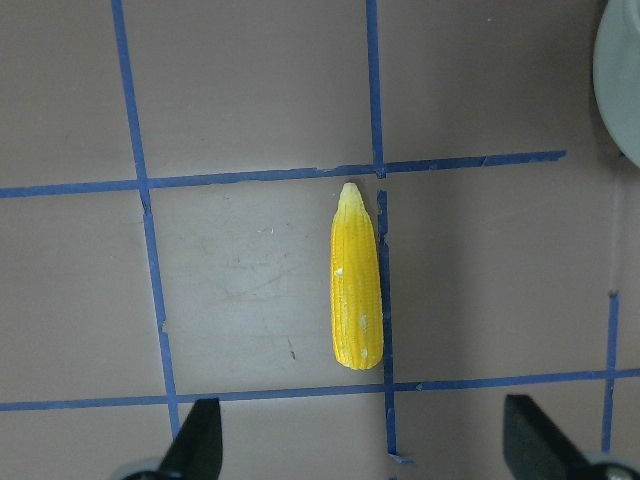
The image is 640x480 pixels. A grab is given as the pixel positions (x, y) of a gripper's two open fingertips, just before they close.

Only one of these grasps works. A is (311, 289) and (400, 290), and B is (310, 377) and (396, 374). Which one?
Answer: A

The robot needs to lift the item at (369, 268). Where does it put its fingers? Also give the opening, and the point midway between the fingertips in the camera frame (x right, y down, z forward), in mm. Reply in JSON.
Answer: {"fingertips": [[320, 276], [388, 272]], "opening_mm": 68, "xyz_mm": [32, 33, 464]}

